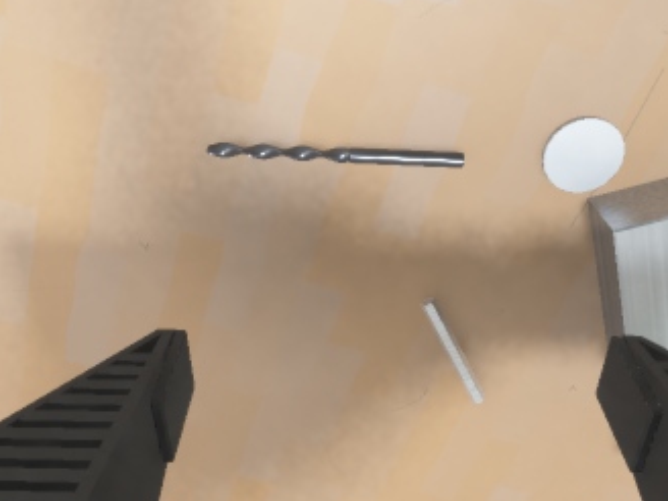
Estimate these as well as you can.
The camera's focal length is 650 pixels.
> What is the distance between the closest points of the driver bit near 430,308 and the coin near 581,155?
42 mm
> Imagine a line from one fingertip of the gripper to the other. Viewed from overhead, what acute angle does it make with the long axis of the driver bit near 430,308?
63 deg
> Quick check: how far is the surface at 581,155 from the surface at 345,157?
56 mm
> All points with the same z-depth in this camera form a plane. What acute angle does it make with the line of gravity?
60 deg
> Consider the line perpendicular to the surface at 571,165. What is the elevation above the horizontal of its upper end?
90 deg
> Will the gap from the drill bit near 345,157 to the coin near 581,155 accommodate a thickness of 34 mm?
no
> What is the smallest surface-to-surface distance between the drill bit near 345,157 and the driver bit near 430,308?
38 mm
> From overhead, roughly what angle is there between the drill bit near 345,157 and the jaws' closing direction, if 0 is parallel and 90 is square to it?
3 deg
